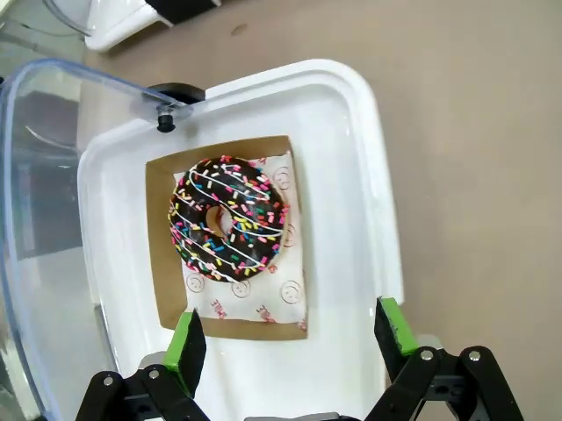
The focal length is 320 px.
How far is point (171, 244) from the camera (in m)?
0.265
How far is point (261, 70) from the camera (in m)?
0.253
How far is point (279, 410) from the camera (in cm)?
25.0
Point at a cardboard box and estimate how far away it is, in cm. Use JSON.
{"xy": [167, 274], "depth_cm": 26.0}
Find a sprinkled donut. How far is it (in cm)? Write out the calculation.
Position in the image: (229, 183)
Opposite edges: (213, 278), (240, 159)
Size in pixels = √((240 - 213)² + (278 - 159)²) = 122 px
True size ≈ 8.9 cm
Distance = focal length × true size / size in pixels = 320 × 8.9 / 122 = 23.3 cm
